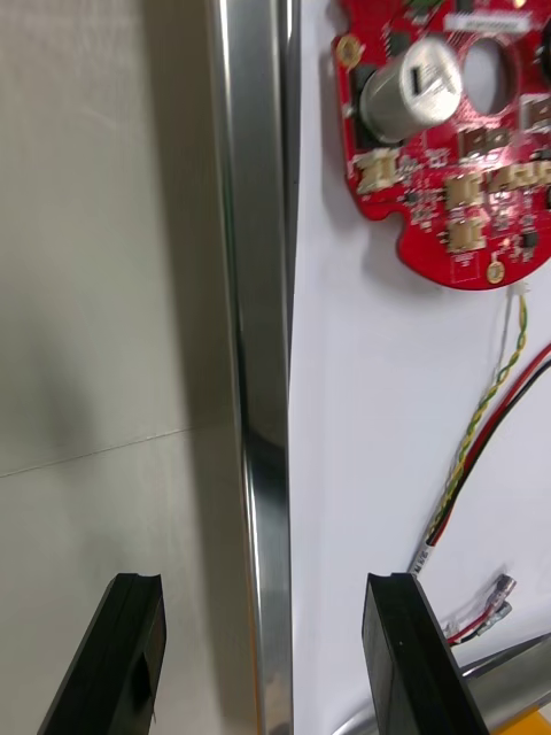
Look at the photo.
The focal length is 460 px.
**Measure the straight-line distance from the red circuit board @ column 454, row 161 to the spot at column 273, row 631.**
14.7 cm

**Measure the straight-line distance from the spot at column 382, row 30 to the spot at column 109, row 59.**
6.2 cm

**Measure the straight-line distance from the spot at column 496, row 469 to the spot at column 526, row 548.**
6.7 cm

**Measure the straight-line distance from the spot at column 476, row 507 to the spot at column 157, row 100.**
19.1 cm

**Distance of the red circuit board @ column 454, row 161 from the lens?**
11.5 cm

